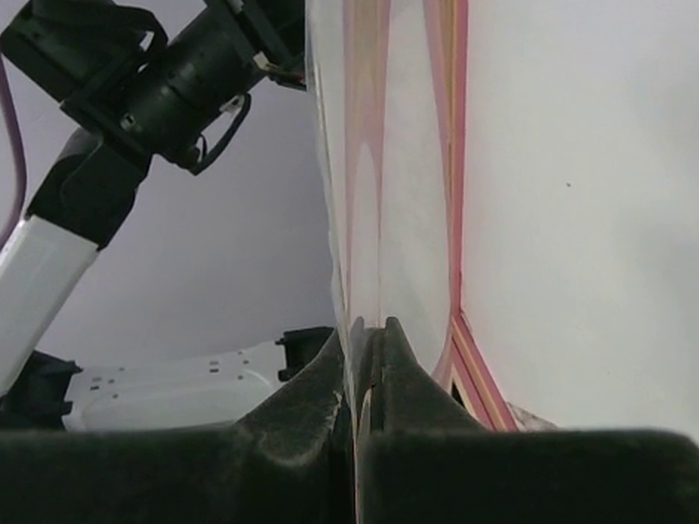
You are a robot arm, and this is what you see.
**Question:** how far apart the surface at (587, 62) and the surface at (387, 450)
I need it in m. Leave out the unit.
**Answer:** 0.219

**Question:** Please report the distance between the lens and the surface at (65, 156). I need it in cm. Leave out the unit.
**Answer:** 42.4

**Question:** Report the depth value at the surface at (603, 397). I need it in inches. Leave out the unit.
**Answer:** 9.6

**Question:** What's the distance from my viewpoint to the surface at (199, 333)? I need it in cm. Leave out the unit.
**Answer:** 88.5

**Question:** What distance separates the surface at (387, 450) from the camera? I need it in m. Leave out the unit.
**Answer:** 0.034

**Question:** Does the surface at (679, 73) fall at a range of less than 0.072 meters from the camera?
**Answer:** No

